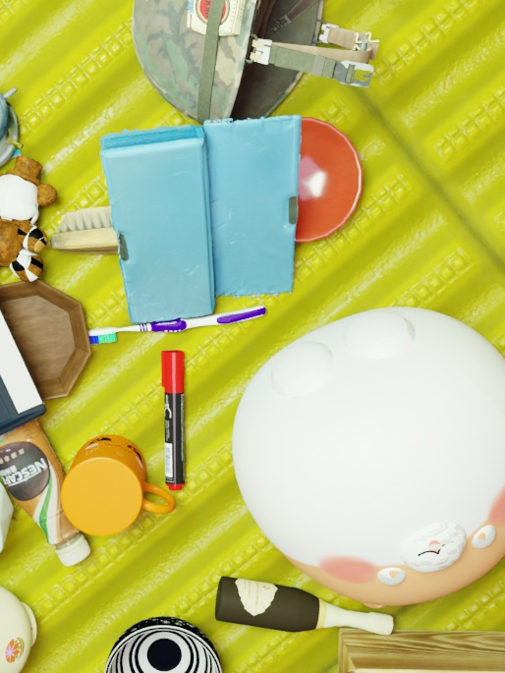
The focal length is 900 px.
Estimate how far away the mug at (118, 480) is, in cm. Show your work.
Edges: (78, 450), (134, 523)
Real span ~ 9.1 cm
Span in pixels = sqrt((134 - 78)**2 + (523 - 450)**2) = 92 px
Depth = focal length * real span / span in pixels = 900 * 9.1 / 92 = 89.0 cm
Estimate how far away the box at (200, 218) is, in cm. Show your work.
Edges: (196, 125), (196, 317)
Real span ~ 17.7 cm
Span in pixels = 317 - 125 = 192 px
Depth = focal length * real span / span in pixels = 900 * 17.7 / 192 = 83.0 cm
